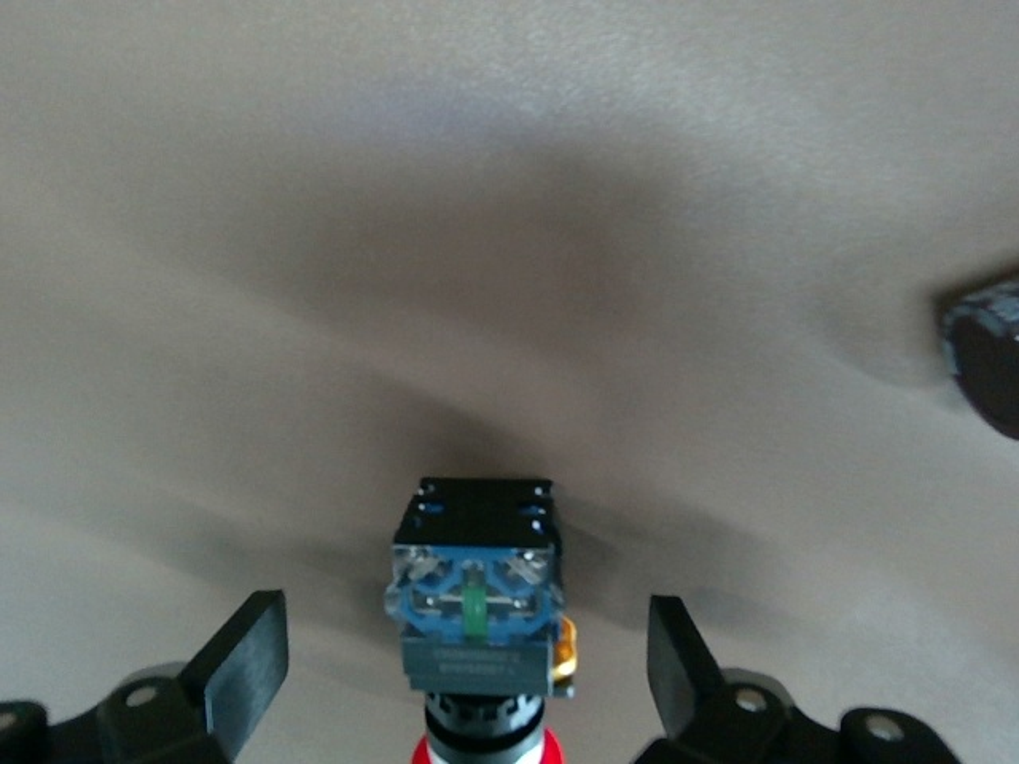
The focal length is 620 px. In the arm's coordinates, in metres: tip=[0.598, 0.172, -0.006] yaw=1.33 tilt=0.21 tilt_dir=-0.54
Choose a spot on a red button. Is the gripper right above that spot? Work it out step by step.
Red button: pixel (475, 611)
Where the gripper would land: (473, 608)
Offset right in the image ≈ 0.005 m
Offset up in the image ≈ 0.023 m
Image right, in the arm's axes = (cos(yaw), sin(yaw)) = (cos(1.33), sin(1.33)) = (0.238, 0.971)
Image up, in the arm's axes = (-sin(yaw), cos(yaw)) = (-0.971, 0.238)
Move = offset right × image right + offset up × image up = 0.005 × (0.238, 0.971) + 0.023 × (-0.971, 0.238) = (-0.021, 0.010) m
Target = tip + move = (0.598, 0.172) + (-0.021, 0.010) = (0.577, 0.182) m
Length of the move = √((-0.021)² + 0.010²) = 0.023 m
Lined up (within 0.02 m)? 0.023 ≥ 0.02, so no
